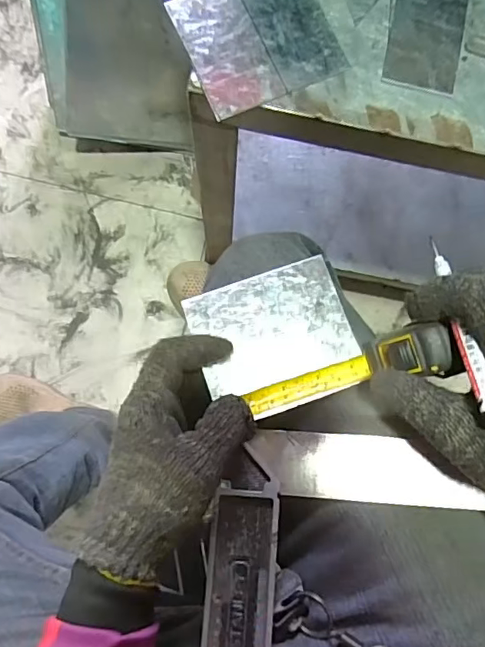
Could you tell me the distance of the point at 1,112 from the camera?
35.82 inches

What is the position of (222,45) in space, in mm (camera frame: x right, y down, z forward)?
(-14, -204, 379)

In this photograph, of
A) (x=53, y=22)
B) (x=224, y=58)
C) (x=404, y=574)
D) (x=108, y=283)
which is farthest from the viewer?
(x=108, y=283)

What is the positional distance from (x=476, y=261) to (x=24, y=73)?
0.83m

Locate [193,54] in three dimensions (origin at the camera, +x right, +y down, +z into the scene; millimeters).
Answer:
(-35, -194, 374)

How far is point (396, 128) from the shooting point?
0.38 m

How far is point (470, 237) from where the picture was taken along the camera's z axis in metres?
0.79

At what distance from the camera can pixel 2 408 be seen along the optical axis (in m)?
0.81

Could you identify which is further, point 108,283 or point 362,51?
point 108,283

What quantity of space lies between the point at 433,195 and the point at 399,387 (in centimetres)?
56.8

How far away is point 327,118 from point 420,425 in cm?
23.3

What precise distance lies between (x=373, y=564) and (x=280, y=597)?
0.07 m

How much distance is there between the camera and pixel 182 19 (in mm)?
379

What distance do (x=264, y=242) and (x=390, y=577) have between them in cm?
25.4

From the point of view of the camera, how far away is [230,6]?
38.2 centimetres

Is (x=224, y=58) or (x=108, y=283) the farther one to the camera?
(x=108, y=283)

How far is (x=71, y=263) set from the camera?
0.90 metres

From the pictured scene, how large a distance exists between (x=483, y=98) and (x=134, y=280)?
639 millimetres

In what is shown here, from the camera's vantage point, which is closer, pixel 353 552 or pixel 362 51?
pixel 353 552

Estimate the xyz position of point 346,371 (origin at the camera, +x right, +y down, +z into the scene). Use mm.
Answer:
(73, 34, 356)

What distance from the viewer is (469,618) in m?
0.32

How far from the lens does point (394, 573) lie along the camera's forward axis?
0.33 meters

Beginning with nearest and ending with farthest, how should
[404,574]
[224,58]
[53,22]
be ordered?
[404,574] → [224,58] → [53,22]
